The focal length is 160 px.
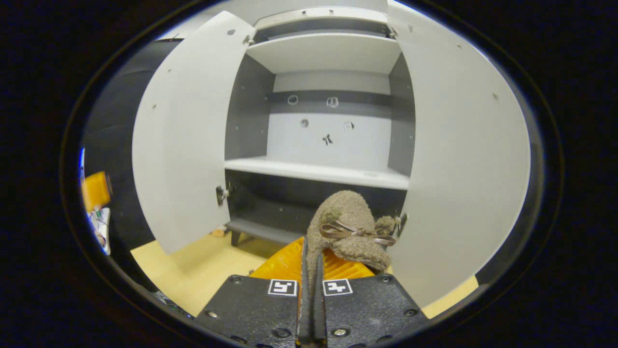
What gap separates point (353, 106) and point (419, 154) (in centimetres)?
38.8

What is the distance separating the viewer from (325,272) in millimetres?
81

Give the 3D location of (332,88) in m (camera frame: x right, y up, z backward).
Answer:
(0.091, 0.400, -0.514)

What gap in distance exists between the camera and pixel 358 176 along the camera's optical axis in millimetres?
300

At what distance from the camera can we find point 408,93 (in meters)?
0.277

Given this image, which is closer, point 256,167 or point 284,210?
point 256,167

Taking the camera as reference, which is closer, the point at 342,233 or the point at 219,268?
the point at 342,233

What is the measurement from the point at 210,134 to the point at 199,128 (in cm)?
4.1

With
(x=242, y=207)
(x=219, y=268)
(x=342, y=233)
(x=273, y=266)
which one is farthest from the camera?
(x=242, y=207)

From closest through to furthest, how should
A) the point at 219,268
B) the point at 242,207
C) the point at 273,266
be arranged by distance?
1. the point at 273,266
2. the point at 219,268
3. the point at 242,207

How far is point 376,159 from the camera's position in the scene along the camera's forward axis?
540mm

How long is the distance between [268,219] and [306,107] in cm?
49.2

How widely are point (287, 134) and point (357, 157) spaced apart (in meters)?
0.293

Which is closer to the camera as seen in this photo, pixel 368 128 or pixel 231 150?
pixel 231 150

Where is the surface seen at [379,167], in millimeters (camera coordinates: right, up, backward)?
(264, 44, -543)

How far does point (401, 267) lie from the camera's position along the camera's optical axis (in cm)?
20.6

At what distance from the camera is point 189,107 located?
229 millimetres

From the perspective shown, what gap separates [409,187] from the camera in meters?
0.259

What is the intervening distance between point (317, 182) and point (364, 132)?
0.926 ft

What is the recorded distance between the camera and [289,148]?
2.019 feet

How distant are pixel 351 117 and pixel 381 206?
0.400 meters

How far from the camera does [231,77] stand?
313 mm

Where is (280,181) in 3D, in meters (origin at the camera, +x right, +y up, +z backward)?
(-0.122, -0.015, -0.640)
